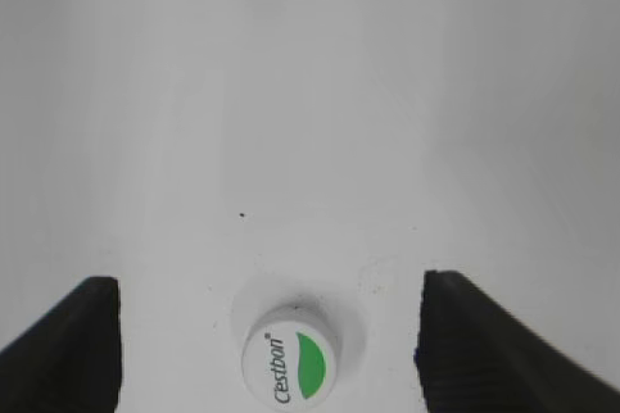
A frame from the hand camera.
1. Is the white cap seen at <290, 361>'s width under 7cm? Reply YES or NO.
YES
